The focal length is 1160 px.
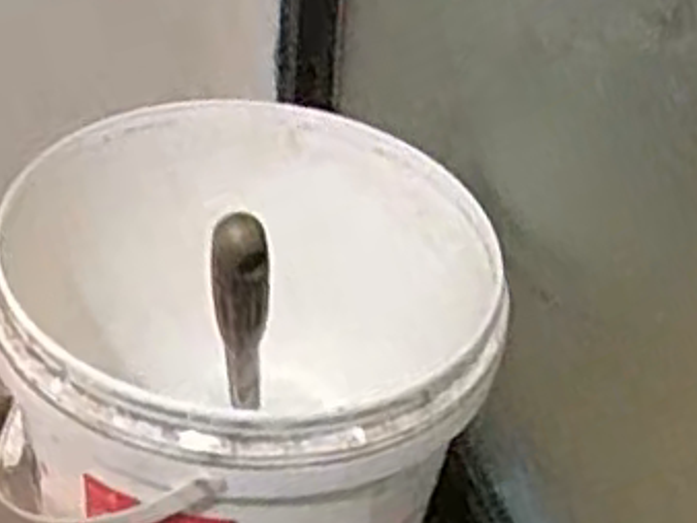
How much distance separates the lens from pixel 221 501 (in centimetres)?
61.1

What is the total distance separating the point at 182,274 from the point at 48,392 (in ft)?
1.025

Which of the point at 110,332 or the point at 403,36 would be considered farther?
the point at 403,36

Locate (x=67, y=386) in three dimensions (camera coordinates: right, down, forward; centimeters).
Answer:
(-14.8, 6.5, 60.2)

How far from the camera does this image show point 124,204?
2.807ft

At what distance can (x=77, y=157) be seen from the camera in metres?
0.813

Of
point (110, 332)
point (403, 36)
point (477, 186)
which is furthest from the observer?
point (403, 36)

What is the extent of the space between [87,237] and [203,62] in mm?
444

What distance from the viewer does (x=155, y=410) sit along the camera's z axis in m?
0.584

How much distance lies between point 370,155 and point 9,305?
29.0cm

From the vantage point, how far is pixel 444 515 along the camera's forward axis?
0.809 metres

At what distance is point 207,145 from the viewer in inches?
32.16

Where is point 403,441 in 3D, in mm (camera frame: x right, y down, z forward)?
(29, 96, 616)

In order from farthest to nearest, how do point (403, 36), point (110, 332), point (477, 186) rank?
point (403, 36) > point (110, 332) > point (477, 186)

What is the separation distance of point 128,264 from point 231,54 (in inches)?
17.51

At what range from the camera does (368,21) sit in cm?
110.3

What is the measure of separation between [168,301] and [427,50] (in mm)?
355

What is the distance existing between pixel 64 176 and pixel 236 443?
32.1cm

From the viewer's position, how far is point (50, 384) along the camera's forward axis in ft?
1.992

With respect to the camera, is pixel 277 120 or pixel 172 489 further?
pixel 277 120

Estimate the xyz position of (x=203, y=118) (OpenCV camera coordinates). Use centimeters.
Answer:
(-10.0, -9.8, 80.2)

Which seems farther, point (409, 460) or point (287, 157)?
point (287, 157)

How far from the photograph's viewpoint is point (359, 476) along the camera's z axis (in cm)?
61.8
